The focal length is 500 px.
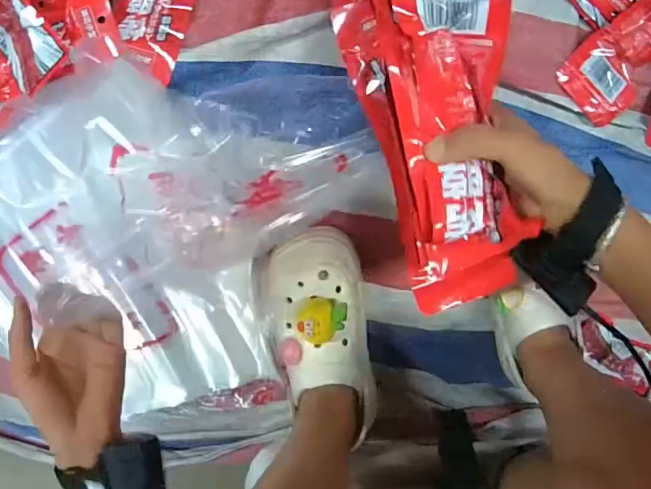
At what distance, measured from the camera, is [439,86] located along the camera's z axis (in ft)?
0.972

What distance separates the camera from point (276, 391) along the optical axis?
0.550 m

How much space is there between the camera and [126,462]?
26.1 cm

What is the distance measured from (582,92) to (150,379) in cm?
57.8

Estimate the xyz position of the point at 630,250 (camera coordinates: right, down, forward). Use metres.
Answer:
(0.195, 0.001, 0.274)

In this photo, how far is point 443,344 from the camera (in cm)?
57.1

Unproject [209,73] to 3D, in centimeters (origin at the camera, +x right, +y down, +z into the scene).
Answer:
(-10.7, -16.3, 44.2)

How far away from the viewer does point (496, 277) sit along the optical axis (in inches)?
14.13

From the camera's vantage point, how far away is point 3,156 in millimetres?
451

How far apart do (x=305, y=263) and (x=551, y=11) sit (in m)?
0.341

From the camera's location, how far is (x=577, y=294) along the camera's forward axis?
1.091 ft

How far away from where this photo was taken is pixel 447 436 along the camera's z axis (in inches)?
16.00

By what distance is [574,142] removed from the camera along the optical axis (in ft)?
1.498

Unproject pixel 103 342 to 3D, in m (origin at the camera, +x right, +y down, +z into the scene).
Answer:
(-0.155, 0.068, 0.320)
